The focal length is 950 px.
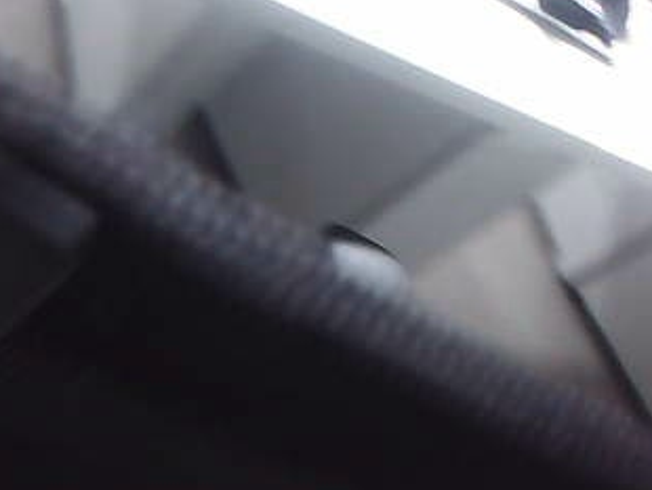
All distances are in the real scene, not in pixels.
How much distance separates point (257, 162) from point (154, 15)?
14.98 inches

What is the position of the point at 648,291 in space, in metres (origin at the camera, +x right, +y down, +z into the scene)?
(0.884, 0.128, 2.691)

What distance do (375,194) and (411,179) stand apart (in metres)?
0.074

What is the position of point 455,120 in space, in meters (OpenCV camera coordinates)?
(0.201, -0.193, 1.508)

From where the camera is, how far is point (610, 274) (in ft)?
9.073

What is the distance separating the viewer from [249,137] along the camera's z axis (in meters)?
1.798

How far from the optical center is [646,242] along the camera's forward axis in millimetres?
2702

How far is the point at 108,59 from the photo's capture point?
159.1cm

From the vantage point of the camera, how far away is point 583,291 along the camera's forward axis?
281.6 centimetres

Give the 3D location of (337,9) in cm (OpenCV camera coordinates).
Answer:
(0.8, -17.5, 71.6)

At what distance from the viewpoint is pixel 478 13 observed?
914 millimetres

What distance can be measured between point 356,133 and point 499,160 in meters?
0.242

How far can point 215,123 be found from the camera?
1.858 metres

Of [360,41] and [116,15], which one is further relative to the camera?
[116,15]

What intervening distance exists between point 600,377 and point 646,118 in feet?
5.531

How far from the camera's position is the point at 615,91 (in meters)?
1.074

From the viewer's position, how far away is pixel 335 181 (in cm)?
166.5

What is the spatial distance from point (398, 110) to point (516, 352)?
1038 mm

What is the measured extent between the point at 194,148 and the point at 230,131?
0.076m

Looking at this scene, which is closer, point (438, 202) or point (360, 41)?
point (360, 41)
